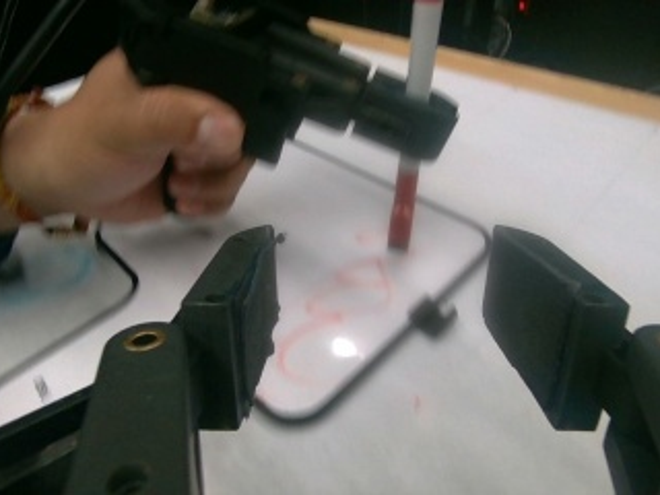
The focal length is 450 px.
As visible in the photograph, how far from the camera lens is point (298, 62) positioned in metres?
0.172

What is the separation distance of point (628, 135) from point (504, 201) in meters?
0.136

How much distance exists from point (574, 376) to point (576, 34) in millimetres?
1928

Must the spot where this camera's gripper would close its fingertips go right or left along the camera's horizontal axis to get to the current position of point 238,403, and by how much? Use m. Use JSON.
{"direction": "left", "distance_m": 0.029}

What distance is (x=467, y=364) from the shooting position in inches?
7.87

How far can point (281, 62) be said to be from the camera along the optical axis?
169mm

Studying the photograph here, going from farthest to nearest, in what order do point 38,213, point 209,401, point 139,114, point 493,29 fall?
point 493,29
point 38,213
point 139,114
point 209,401

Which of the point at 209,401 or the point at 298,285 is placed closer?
the point at 209,401

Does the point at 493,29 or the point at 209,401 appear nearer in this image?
the point at 209,401

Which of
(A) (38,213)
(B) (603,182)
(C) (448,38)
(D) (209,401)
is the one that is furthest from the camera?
(C) (448,38)

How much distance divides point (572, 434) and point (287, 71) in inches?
7.03

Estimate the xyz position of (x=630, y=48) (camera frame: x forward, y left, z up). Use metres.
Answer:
(1.471, -1.018, 0.675)

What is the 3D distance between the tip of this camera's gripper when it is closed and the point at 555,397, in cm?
4.8

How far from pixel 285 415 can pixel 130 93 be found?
14.2cm

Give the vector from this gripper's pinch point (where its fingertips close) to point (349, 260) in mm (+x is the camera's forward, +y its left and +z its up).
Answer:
(139, 2, -1)

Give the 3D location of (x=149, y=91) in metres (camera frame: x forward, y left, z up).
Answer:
(0.172, 0.068, 0.059)

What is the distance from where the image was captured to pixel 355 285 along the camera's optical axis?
0.237 meters

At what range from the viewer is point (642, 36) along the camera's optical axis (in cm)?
142.3

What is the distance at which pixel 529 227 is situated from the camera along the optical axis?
26.4 centimetres

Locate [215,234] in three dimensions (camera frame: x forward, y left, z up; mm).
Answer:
(279, 70, 8)

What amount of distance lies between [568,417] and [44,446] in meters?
0.084

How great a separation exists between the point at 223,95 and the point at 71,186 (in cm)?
8.6

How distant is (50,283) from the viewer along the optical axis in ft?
0.865

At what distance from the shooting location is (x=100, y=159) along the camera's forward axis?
19.0cm

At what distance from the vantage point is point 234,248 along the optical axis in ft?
0.303

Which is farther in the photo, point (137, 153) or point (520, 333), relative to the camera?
point (137, 153)

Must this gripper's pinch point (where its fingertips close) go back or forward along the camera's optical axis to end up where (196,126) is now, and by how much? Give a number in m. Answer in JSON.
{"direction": "forward", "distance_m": 0.059}
